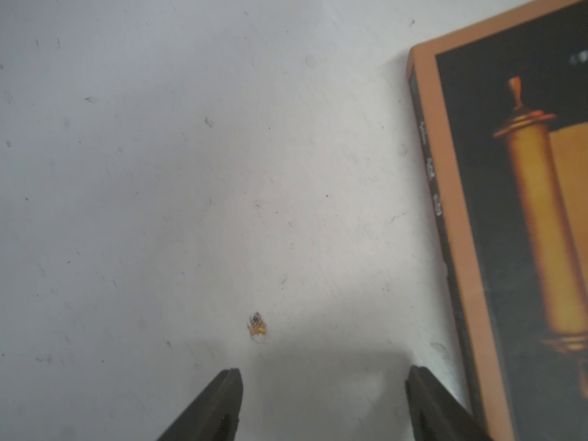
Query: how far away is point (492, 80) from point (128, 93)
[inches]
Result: Just about 6.8 inches.
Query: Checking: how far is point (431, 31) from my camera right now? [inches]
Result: Roughly 4.3 inches from the viewpoint.
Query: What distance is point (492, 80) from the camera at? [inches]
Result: Roughly 3.7 inches from the viewpoint.
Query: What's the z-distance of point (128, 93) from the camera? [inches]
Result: Looks like 5.5 inches.
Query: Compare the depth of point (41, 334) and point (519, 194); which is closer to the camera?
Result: That's point (519, 194).
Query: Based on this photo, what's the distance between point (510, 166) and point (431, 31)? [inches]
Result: Straight line: 2.5 inches.
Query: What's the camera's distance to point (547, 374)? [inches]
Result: Its depth is about 3.2 inches.
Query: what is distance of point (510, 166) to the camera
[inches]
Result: 3.5 inches, roughly.
